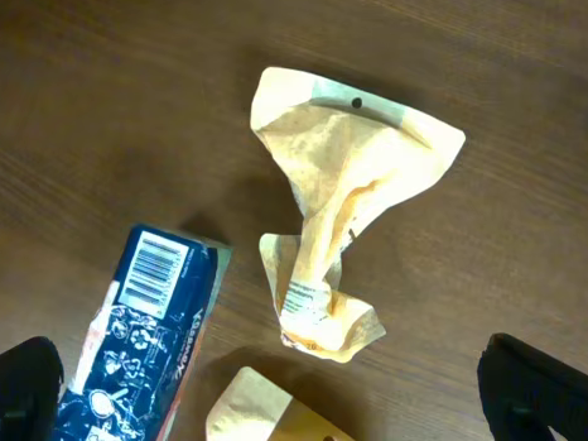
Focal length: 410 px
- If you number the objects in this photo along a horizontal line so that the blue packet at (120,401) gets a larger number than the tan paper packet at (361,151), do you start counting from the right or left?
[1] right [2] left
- [1] right
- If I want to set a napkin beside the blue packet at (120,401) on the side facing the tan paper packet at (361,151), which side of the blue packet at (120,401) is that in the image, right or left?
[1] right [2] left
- [1] right
